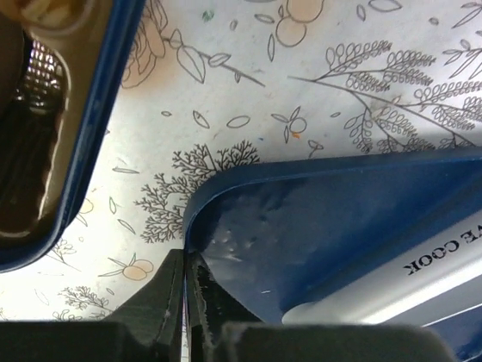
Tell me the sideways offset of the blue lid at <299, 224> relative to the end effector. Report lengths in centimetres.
4.5 cm to the right
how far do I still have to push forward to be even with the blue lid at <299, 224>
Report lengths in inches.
About 0.4 in
